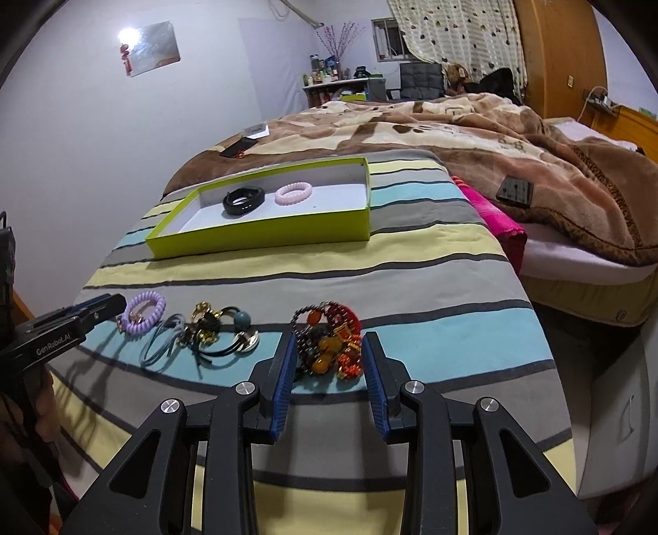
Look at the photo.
If I'm looking through this camera, how far away is the spot at pixel <408, 240>? Answer in inches.
around 8.4 inches

what depth is the spot at pixel <492, 206> at
Answer in inches.
around 14.4 inches

Which has more distance from the camera: the spot at pixel <155, 144> or the spot at pixel <252, 290>?
the spot at pixel <155, 144>

Tell me how far into the scene the spot at pixel <464, 356> sits, measured from the camera. Answer in inches.
around 5.1 inches

Distance from the spot at pixel <252, 290> to the spot at pixel <492, 206>? Answer in inches.
around 16.1 inches

